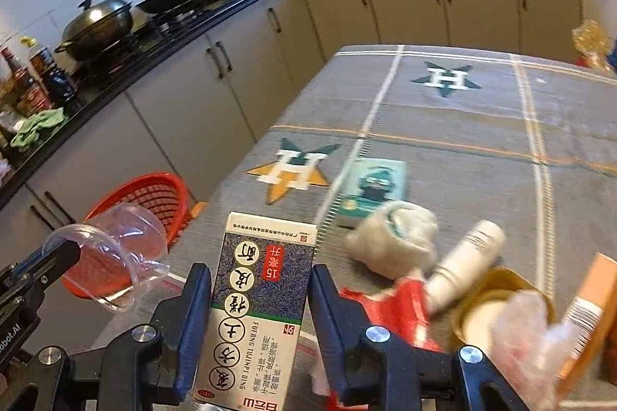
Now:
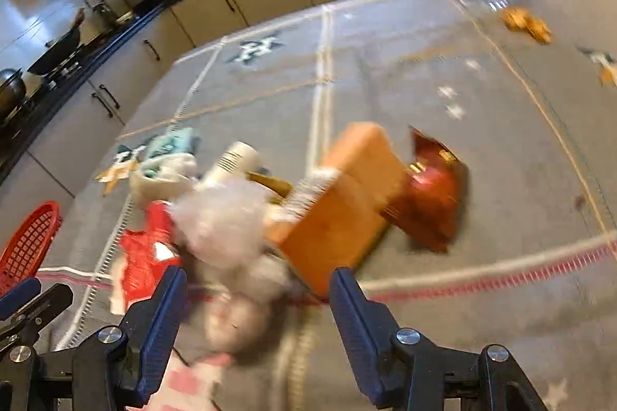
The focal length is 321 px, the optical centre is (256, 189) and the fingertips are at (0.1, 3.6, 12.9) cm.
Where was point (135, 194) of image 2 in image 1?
[377, 251]
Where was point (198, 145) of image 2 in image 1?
[410, 188]
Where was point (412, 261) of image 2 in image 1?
[598, 388]
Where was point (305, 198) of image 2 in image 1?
[579, 334]
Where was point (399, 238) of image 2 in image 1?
[596, 367]
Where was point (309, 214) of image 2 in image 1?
[582, 351]
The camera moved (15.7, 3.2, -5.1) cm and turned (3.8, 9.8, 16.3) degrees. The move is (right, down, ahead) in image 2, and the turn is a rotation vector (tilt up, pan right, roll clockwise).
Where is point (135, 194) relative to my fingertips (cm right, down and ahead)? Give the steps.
In image 1: (377, 251)
Lens distortion: small
Corrected for the turn = (377, 251) rotated by (-3.8, -9.8, -16.3) degrees = (334, 242)
Disparity in x = 334 - 135 = 199 px
Pixels from centre = 334 - 256 = 78 px
Depth = (focal length × move right - pixels from centre × move ahead) / disparity = (321 × 15.7 - 78 × (-5.1)) / 199 = (5039.7 - (-397.8)) / 199 = 5437.5 / 199 = 27.3 cm
Right of the camera ≈ -10.9 cm
Down from the camera ≈ 0.5 cm
Offset = (right, down, depth) - fingertips = (-10.9, 0.5, 27.3) - (0.1, 3.6, 12.9) = (-11.0, -3.1, 14.4) cm
Is that point where the fingertips would close? no
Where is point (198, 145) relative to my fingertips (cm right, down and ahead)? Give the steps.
In image 1: (410, 188)
Lens distortion: too large to triangulate
Depth ≈ 35.4 cm
Right of the camera ≈ -6.6 cm
Down from the camera ≈ -4.9 cm
Offset = (right, down, depth) - fingertips = (-6.6, -4.9, 35.4) - (0.1, 3.6, 12.9) = (-6.7, -8.5, 22.5) cm
Is that point where the fingertips would close? no
